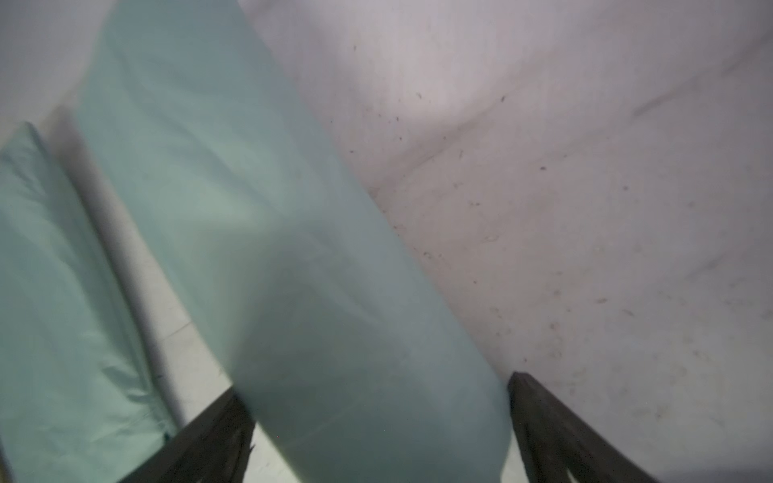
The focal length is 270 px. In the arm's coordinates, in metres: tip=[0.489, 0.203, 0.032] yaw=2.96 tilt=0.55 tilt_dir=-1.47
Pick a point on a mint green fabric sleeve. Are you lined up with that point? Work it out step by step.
Mint green fabric sleeve: at (87, 421)
Going straight down, the gripper lands at: (389, 375)
Error right in the picture ≈ -0.140 m
Error up in the picture ≈ -0.028 m
Picture right, in the arm's axes = (cos(yaw), sin(yaw)) = (cos(2.96), sin(2.96)) = (-0.984, 0.181)
Picture up, in the arm's axes = (-sin(yaw), cos(yaw)) = (-0.181, -0.984)
Move = error right × picture right + error up × picture up = -0.140 × (-0.984, 0.181) + (-0.028) × (-0.181, -0.984) = (0.143, 0.002) m
New position = tip + move = (0.489, 0.203) + (0.143, 0.002) = (0.632, 0.205) m
Length of the move = √(0.143² + 0.002²) = 0.143 m
Lined up (within 0.02 m)? 0.143 ≥ 0.02, so no
